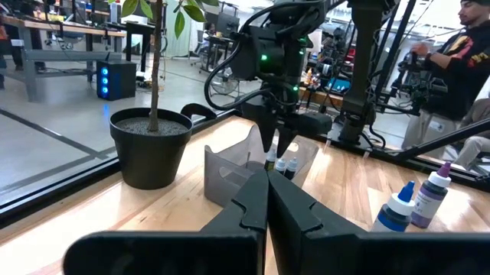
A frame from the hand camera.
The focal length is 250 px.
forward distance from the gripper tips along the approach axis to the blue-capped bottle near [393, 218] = 0.16m.
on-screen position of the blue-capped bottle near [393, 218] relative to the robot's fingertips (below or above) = Below.
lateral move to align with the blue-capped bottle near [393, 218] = Right 0.17m.
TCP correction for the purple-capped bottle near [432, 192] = Right 0.30m and down 0.16m.
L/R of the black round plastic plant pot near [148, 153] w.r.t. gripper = Left.
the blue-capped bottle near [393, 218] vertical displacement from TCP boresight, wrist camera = Down 0.14m.
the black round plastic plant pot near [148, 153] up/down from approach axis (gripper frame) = Down 0.08m.
